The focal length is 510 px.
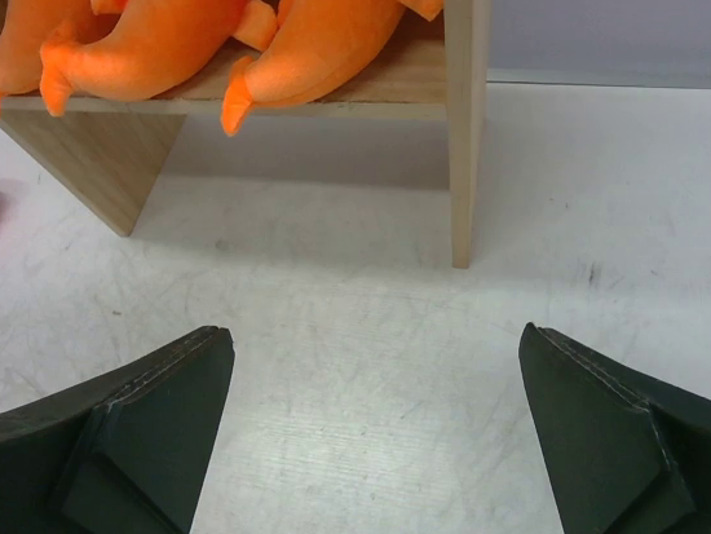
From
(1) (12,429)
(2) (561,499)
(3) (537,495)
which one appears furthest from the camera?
(3) (537,495)

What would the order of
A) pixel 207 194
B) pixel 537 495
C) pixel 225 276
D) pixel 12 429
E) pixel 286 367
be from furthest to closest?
1. pixel 207 194
2. pixel 225 276
3. pixel 286 367
4. pixel 537 495
5. pixel 12 429

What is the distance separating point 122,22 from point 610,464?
1.228 ft

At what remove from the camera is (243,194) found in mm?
593

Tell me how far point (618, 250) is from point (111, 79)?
447 mm

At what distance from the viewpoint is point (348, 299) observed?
504mm

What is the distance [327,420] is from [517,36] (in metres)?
0.477

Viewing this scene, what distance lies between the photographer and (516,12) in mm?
556

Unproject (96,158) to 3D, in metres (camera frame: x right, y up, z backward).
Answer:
(-0.267, 0.112, -0.531)

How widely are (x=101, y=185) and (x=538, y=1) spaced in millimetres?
507

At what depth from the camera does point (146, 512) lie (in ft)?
0.323

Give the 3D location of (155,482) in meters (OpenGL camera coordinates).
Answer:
(-0.040, -0.043, -0.102)

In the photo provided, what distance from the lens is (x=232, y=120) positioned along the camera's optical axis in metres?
0.325

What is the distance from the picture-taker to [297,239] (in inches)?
21.60

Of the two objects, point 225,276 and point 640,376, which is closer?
point 640,376

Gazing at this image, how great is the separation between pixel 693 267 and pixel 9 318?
0.703 metres

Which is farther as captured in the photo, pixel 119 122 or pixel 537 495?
pixel 119 122

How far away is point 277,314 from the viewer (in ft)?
1.673

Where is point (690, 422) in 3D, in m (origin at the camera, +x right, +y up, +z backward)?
(0.050, -0.023, -0.074)

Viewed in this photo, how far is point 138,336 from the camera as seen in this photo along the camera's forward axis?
52.7 centimetres

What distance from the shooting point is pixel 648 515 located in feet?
0.260

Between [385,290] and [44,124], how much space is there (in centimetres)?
34.8

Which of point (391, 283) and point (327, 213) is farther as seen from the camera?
point (327, 213)
